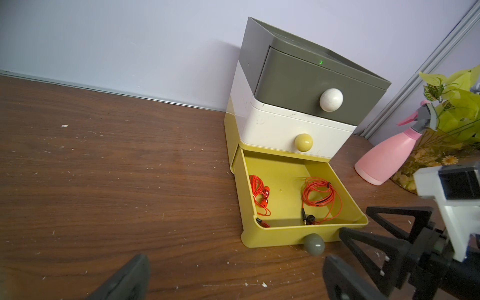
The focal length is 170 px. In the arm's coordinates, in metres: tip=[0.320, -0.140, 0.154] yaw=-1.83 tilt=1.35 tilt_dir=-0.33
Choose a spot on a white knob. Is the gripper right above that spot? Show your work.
White knob: at (332, 96)
Spot straight below the gripper: below the image
Error right in the image ≈ 0.116 m
Error up in the image ≈ 0.189 m
Image right, in the arm's axes = (cos(yaw), sin(yaw)) = (cos(-1.83), sin(-1.83)) = (-0.256, -0.967)
Image up, in the arm's axes = (-sin(yaw), cos(yaw)) = (0.967, -0.256)
Move = error right × image right + error up × image up = 0.116 × (-0.256, -0.967) + 0.189 × (0.967, -0.256) = (0.153, -0.161) m
New position = tip + move = (0.320, -0.140) + (0.153, -0.161) = (0.473, -0.301) m
Distance to move = √(0.153² + (-0.161)²) = 0.222 m
Lined up (within 0.02 m)? 0.222 ≥ 0.02, so no
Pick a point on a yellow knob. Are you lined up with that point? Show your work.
Yellow knob: at (304, 141)
Spot straight below the gripper: below the image
Error right in the image ≈ 0.116 m
Error up in the image ≈ 0.193 m
Image right, in the arm's axes = (cos(yaw), sin(yaw)) = (cos(-1.83), sin(-1.83)) = (-0.256, -0.967)
Image up, in the arm's axes = (-sin(yaw), cos(yaw)) = (0.967, -0.256)
Move = error right × image right + error up × image up = 0.116 × (-0.256, -0.967) + 0.193 × (0.967, -0.256) = (0.157, -0.162) m
New position = tip + move = (0.320, -0.140) + (0.157, -0.162) = (0.477, -0.302) m
Distance to move = √(0.157² + (-0.162)²) = 0.226 m
Lined up (within 0.02 m)? 0.226 ≥ 0.02, so no
